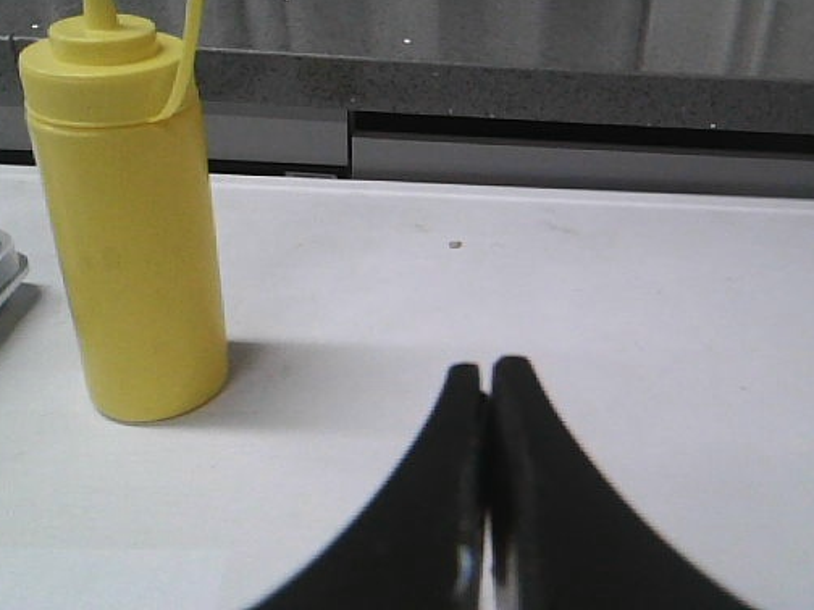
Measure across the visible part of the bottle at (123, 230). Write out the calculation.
True size ≈ 17.7 cm
Endpoints: (122, 15), (124, 422)
Apparent size = sqrt((124 - 122)^2 + (422 - 15)^2) = 407 px
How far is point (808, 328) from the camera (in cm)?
45.5
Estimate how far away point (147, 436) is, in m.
0.352
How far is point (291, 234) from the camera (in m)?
0.520
